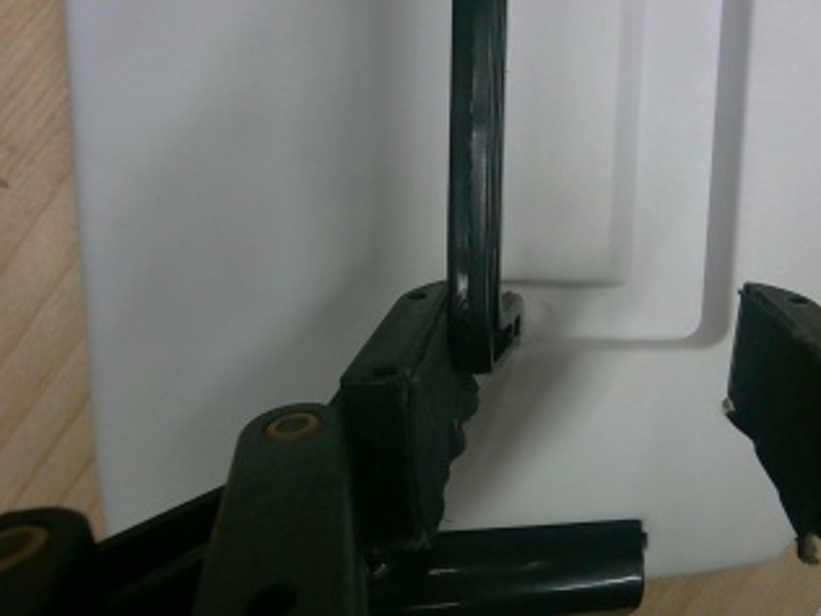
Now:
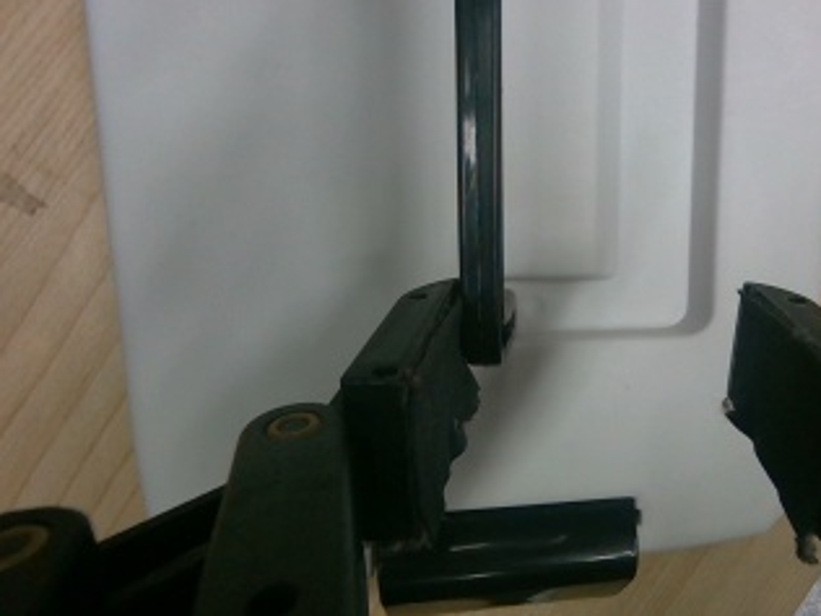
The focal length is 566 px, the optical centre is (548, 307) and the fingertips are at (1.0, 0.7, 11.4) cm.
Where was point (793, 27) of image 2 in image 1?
[820, 29]
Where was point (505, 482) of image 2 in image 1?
[509, 500]
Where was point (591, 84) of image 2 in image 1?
[609, 81]
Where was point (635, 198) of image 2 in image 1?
[651, 201]
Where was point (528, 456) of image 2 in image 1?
[536, 473]
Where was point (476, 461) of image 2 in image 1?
[479, 477]
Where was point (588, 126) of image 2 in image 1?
[605, 124]
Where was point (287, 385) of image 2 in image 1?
[271, 396]
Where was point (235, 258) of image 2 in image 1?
[215, 255]
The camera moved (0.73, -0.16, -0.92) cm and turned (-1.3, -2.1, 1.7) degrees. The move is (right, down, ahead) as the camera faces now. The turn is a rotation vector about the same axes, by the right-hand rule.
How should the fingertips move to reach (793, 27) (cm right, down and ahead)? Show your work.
Match in image 1: (820, 29)
Lens distortion: small
Corrected for the turn = (820, 29) rotated by (1.3, 2.1, -1.7) degrees = (841, -1)
Disparity in x = 841 - 793 = 48 px
Pixels from centre = 841 - 548 = 293 px
Depth = (focal length * move right - pixels from centre * move ahead) / disparity = (566 * 0.73 - 293 * (-0.92)) / 48 = (413.18 - (-269.56)) / 48 = 682.74 / 48 = 14.2 cm
Right of the camera = (x - centre x) * depth / focal length = (793 - 548) * 14.2 / 566 = 6.1 cm
Down from the camera = (y - centre y) * depth / focal length = (27 - 307) * 14.2 / 566 = -7.0 cm
From the fingertips = (right, down, depth) - fingertips = (6.1, -7.0, 14.2) - (1.0, 0.7, 11.4) = (5.1, -7.7, 2.8) cm
If I closed now, would that point be between the fingertips? no
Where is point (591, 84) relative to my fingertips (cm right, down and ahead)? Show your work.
Match in image 1: (609, 81)
Lens distortion: small
Corrected for the turn = (609, 81) rotated by (1.3, 2.1, -1.7) degrees = (624, 63)
Disparity in x = 624 - 591 = 33 px
Pixels from centre = 624 - 548 = 76 px
Depth = (focal length * move right - pixels from centre * move ahead) / disparity = (566 * 0.73 - 76 * (-0.92)) / 33 = (413.18 - (-69.92)) / 33 = 483.1 / 33 = 14.6 cm
Right of the camera = (x - centre x) * depth / focal length = (591 - 548) * 14.6 / 566 = 1.1 cm
Down from the camera = (y - centre y) * depth / focal length = (84 - 307) * 14.6 / 566 = -5.8 cm
From the fingertips = (right, down, depth) - fingertips = (1.1, -5.8, 14.6) - (1.0, 0.7, 11.4) = (0.1, -6.5, 3.2) cm
If I closed now, would that point be between the fingertips? no
